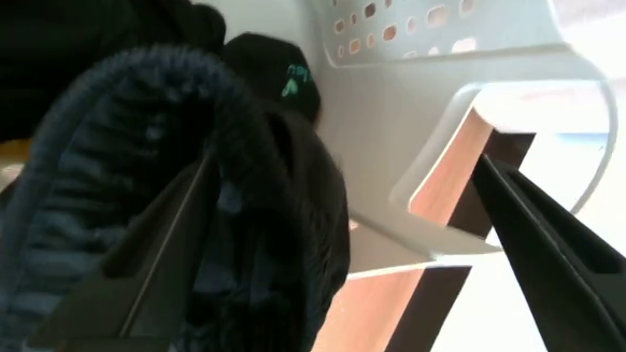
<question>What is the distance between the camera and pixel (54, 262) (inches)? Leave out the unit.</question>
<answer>5.4</answer>
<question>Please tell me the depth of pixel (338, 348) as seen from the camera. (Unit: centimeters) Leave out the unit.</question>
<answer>59.7</answer>
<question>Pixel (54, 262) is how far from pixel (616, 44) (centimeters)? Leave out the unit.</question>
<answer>48.4</answer>
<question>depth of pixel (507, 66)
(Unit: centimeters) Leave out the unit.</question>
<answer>24.2</answer>
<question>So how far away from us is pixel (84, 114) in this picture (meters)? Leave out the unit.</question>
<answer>0.133</answer>
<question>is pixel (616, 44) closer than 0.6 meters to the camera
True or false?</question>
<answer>true</answer>
